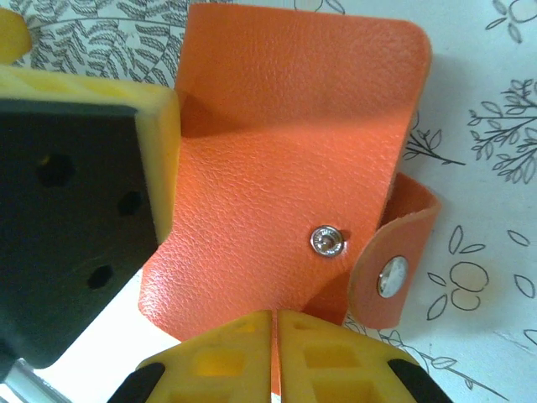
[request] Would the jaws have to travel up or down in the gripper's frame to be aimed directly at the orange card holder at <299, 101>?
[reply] up
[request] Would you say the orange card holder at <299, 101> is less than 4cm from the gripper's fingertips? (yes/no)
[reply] no
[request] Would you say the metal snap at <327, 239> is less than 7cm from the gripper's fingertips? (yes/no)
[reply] yes
